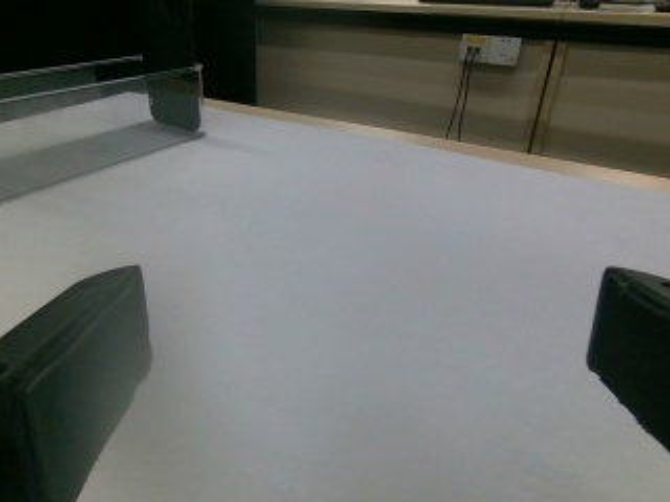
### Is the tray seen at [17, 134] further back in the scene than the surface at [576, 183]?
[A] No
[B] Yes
A

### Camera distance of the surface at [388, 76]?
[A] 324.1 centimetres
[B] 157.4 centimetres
B

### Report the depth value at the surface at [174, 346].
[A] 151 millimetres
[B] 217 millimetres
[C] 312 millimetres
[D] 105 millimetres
B

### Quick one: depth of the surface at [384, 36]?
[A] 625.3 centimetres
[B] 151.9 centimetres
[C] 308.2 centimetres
B

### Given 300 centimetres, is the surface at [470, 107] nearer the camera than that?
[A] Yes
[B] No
A

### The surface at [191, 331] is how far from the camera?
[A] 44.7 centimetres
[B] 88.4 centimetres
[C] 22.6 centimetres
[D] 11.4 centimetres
C

